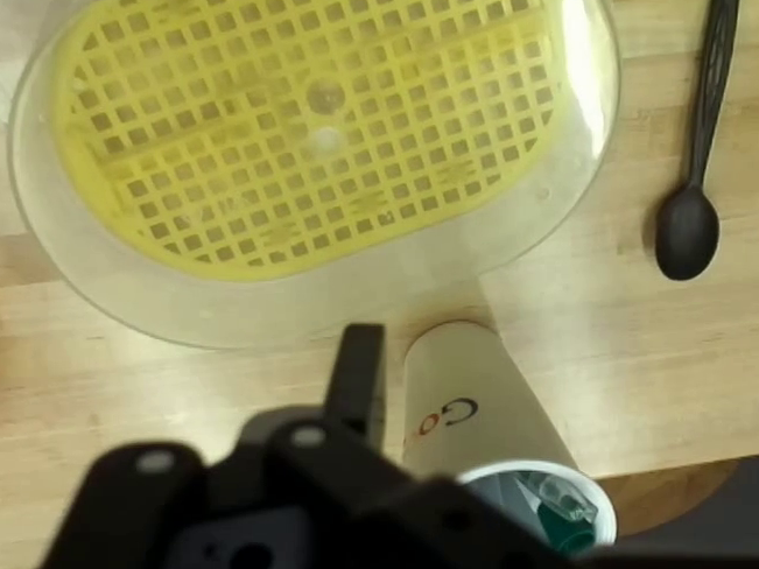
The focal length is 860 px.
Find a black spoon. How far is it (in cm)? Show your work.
Pixel: (695, 167)
Edge pixels: (682, 280), (706, 7)
Span in pixels = sqrt((706 - 682)^2 + (280 - 7)^2) = 274 px
Actual span ≈ 13.6 cm
Depth = focal length * actual span / span in pixels = 860 * 13.6 / 274 = 42.7 cm
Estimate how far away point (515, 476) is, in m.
0.362
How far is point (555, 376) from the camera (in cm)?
48.2
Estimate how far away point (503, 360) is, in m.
0.420
